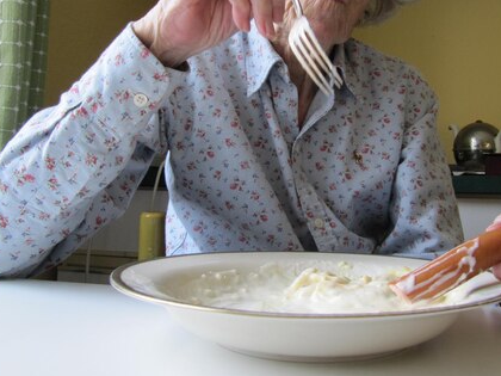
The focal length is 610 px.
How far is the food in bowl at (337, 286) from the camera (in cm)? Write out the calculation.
Edges: (177, 298), (458, 292)
True size ≈ 25.3 cm
Apparent size = √((458 − 177)² + (298 − 292)²) = 281 px
Distance = focal length × true size ÷ apparent size = 610 × 25.3 ÷ 281 = 54.9 cm
